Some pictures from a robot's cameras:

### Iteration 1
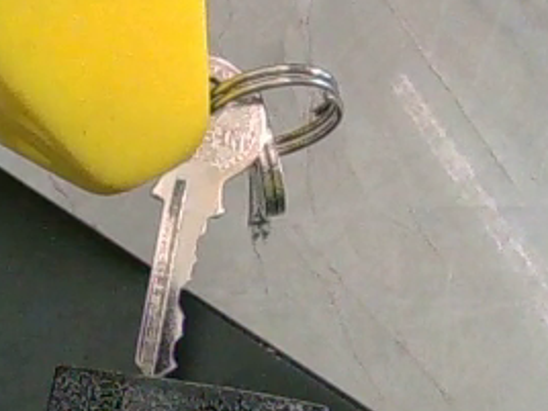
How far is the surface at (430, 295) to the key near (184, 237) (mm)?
196 mm
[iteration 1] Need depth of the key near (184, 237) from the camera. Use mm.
105 mm
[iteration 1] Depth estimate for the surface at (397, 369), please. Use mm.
279 mm

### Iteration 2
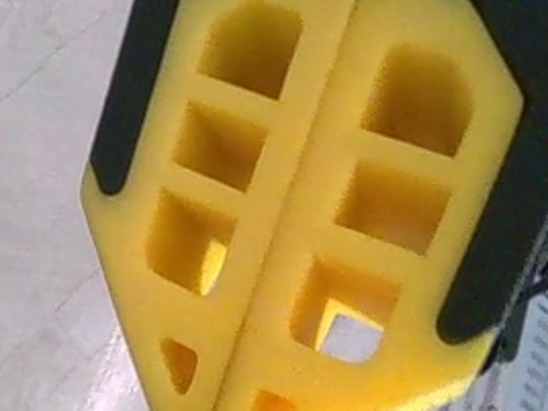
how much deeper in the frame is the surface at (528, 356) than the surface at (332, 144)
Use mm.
435 mm
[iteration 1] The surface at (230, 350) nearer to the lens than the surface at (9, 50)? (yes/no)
No

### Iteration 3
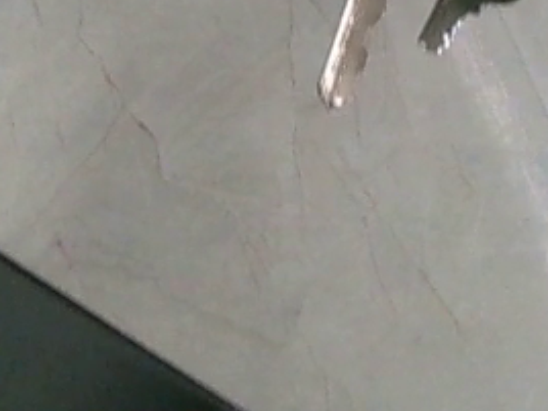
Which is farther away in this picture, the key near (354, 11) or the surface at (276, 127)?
The surface at (276, 127)
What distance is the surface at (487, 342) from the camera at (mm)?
292 mm

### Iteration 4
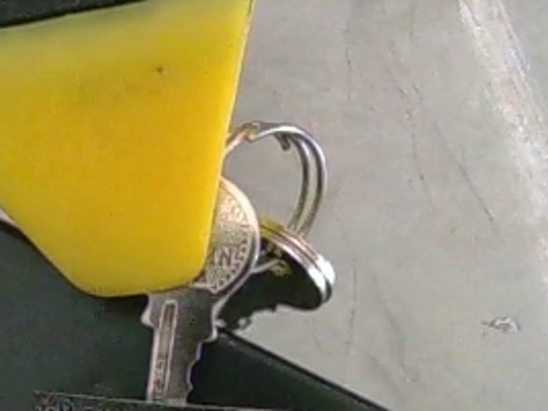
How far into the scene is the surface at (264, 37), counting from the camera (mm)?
306 mm
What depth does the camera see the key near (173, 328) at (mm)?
98 mm
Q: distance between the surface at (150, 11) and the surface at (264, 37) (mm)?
239 mm

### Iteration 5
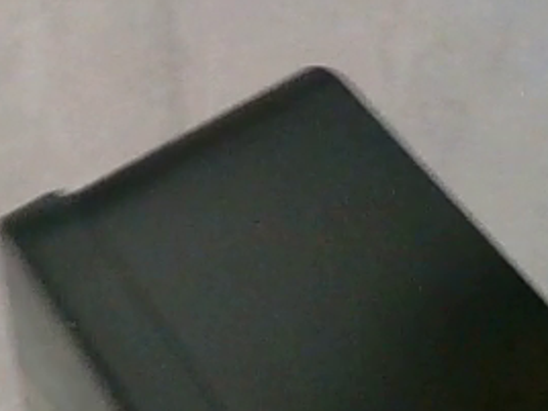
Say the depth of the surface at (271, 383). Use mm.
149 mm
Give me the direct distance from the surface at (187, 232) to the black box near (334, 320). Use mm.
33 mm

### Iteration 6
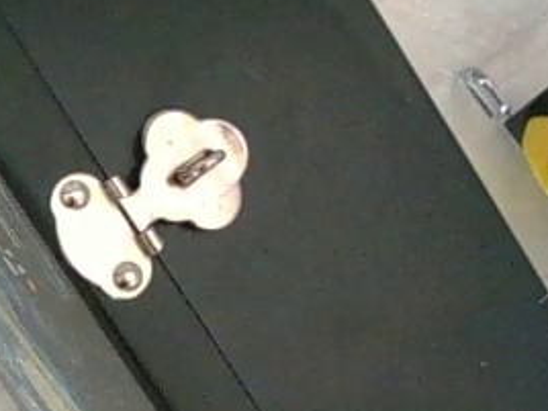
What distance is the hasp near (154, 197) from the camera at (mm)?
135 mm
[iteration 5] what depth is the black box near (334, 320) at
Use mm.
157 mm
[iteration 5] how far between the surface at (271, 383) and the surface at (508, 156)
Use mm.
286 mm
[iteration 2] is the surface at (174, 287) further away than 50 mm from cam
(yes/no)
Yes
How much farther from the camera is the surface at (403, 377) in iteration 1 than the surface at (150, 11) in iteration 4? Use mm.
206 mm
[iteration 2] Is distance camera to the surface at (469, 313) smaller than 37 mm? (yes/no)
No
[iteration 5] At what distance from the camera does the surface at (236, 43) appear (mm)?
406 mm
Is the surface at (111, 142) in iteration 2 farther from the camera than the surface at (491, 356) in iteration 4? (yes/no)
No
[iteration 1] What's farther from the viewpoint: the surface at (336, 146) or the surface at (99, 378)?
The surface at (336, 146)
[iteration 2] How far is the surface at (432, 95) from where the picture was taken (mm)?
91 mm
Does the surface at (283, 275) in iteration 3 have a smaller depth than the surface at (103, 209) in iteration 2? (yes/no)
No
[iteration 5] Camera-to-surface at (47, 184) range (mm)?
350 mm
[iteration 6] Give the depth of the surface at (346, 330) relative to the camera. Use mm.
152 mm
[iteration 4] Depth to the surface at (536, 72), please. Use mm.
311 mm
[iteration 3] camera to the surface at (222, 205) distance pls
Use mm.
297 mm
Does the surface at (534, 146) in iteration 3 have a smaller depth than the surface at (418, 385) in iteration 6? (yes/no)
No
